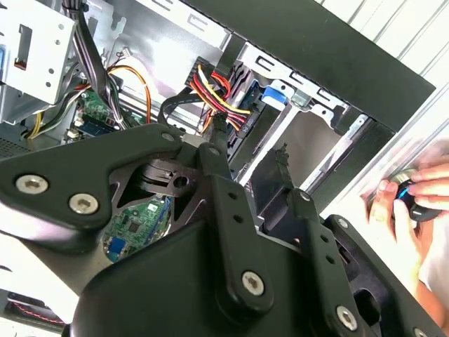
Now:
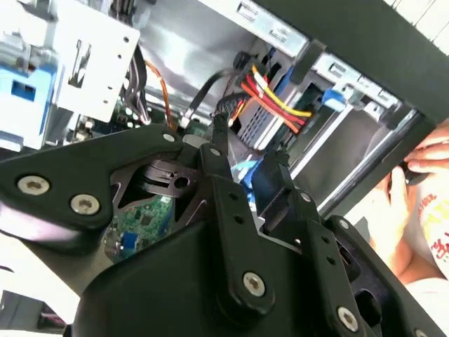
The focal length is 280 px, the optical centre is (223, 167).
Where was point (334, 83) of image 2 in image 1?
[271, 81]
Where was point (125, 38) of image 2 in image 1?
[60, 25]
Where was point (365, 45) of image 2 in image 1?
[289, 37]
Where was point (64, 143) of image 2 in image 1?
[62, 142]
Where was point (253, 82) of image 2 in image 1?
[198, 80]
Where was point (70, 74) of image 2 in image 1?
[16, 56]
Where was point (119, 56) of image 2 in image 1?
[57, 42]
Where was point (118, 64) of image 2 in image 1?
[56, 49]
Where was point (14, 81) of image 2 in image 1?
out of view
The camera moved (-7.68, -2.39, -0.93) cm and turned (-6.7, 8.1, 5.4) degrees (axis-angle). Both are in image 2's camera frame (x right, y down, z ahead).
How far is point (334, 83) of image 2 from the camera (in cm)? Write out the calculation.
In image 1: (271, 81)
Lens distortion: small
With the camera's turn undone = (271, 81) rotated by (6.7, -8.1, -5.4) degrees = (222, 43)
Disparity in x = 222 - 334 = -112 px
Pixels from centre = 222 - 223 = -1 px
Depth = (focal length * move right - pixels from centre * move ahead) / disparity = (280 * (-7.68) - (-1) * (-0.93)) / (-112) = (-2150.4 - 0.93) / (-112) = -2151.33 / (-112) = 19.2 cm
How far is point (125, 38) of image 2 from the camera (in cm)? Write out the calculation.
In image 1: (60, 25)
Lens distortion: small
With the camera's turn undone = (60, 25) rotated by (6.7, -8.1, -5.4) degrees = (-31, -16)
Disparity in x = -31 - 125 = -156 px
Pixels from centre = -31 - 223 = -254 px
Depth = (focal length * move right - pixels from centre * move ahead) / disparity = (280 * (-7.68) - (-254) * (-0.93)) / (-156) = (-2150.4 - 236.22) / (-156) = -2386.62 / (-156) = 15.3 cm
